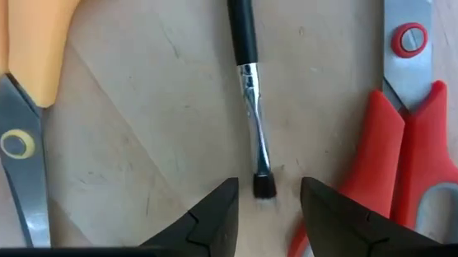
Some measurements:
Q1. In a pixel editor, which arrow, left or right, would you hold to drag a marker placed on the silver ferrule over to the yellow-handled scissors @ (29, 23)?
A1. left

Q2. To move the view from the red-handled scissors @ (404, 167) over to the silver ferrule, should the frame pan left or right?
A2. left

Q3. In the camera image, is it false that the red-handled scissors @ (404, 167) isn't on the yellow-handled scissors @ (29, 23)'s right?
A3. yes

